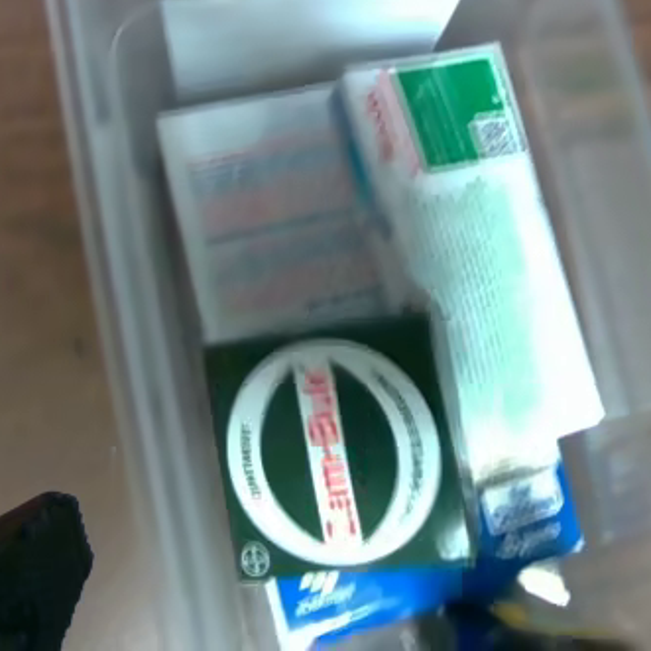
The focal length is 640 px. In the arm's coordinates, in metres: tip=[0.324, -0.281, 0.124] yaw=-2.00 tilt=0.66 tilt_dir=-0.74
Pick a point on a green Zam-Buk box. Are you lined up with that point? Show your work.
Green Zam-Buk box: pixel (343, 486)
Spot straight below the gripper: (305, 476)
Error right in the image ~ 0.010 m
Error up in the image ~ -0.002 m
Image right, in the arm's axes = (cos(yaw), sin(yaw)) = (cos(-2.00), sin(-2.00)) = (-0.416, -0.909)
Image up, in the arm's axes = (-sin(yaw), cos(yaw)) = (0.909, -0.416)
Move = error right * image right + error up * image up = 0.010 * (-0.416, -0.909) + (-0.002) * (0.909, -0.416) = (-0.006, -0.008) m
New position = tip + move = (0.324, -0.281) + (-0.006, -0.008) = (0.318, -0.289) m
Length of the move = sqrt((-0.006)**2 + (-0.008)**2) = 0.010 m
Lined up (within 0.02 m)? 0.010 < 0.02, so yes
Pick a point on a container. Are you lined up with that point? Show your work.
Container: pixel (191, 22)
Spot straight below the gripper: (305, 476)
Error right in the image ~ -0.035 m
Error up in the image ~ 0.129 m
Image right, in the arm's axes = (cos(yaw), sin(yaw)) = (cos(-2.00), sin(-2.00)) = (-0.416, -0.909)
Image up, in the arm's axes = (-sin(yaw), cos(yaw)) = (0.909, -0.416)
Move = error right * image right + error up * image up = -0.035 * (-0.416, -0.909) + 0.129 * (0.909, -0.416) = (0.132, -0.022) m
New position = tip + move = (0.324, -0.281) + (0.132, -0.022) = (0.456, -0.303) m
Length of the move = sqrt(0.132**2 + (-0.022)**2) = 0.134 m
Lined up (within 0.02 m)? 0.134 >= 0.02, so no
